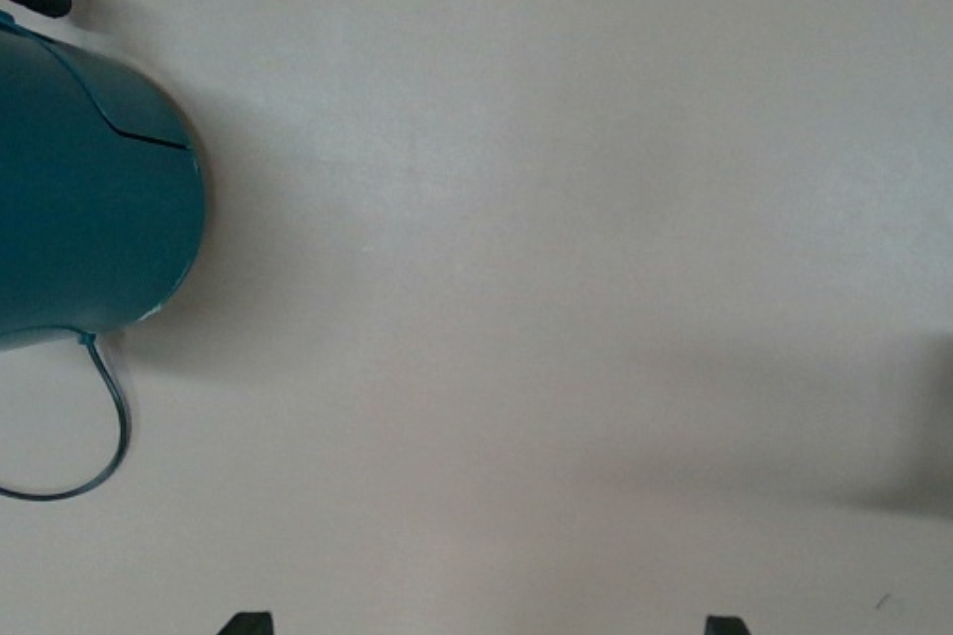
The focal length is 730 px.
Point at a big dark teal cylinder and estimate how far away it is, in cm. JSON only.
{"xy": [74, 236], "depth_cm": 45.4}
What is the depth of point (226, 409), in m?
0.655
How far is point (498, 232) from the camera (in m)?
0.619
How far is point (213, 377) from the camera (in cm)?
64.9
